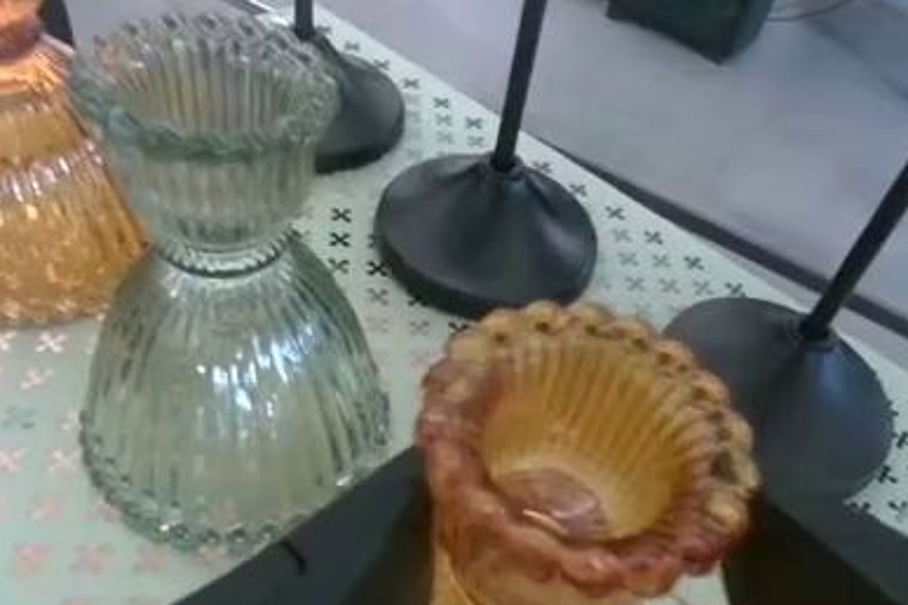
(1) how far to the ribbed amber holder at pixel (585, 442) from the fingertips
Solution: 0.7 centimetres
